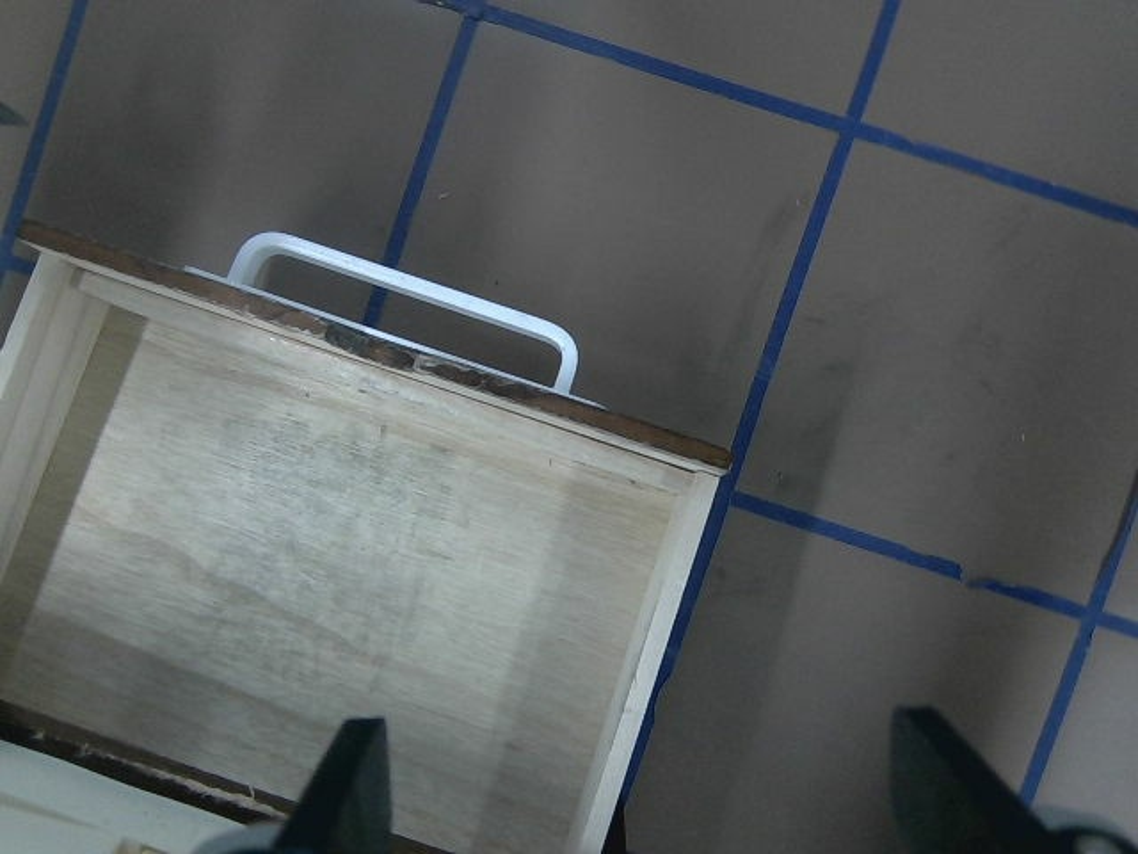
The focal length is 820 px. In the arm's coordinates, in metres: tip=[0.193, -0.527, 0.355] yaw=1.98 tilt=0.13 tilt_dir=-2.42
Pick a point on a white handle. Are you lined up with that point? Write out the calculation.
White handle: pixel (271, 244)
Spot straight below the gripper: (619, 559)
Offset right in the image ≈ -0.162 m
Offset up in the image ≈ 0.153 m
Image right, in the arm's axes = (cos(yaw), sin(yaw)) = (cos(1.98), sin(1.98)) = (-0.398, 0.917)
Image up, in the arm's axes = (-sin(yaw), cos(yaw)) = (-0.917, -0.398)
Move = offset right · image right + offset up · image up = -0.162 · (-0.398, 0.917) + 0.153 · (-0.917, -0.398) = (-0.076, -0.209) m
New position = tip + move = (0.193, -0.527) + (-0.076, -0.209) = (0.117, -0.736) m
Distance to move = √((-0.076)² + (-0.209)²) = 0.222 m
Lined up (within 0.02 m)? 0.222 ≥ 0.02, so no
